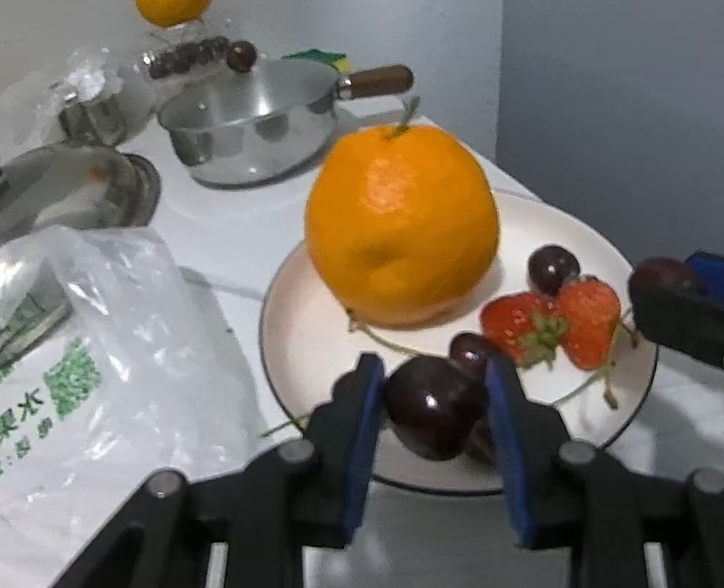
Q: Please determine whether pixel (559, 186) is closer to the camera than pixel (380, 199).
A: no
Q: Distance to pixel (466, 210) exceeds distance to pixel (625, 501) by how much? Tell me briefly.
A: Relative to the camera, pixel (466, 210) is deeper than pixel (625, 501) by 11.7 centimeters.
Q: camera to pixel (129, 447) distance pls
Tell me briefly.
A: From the viewpoint of this photo, pixel (129, 447) is 19.6 centimeters away.
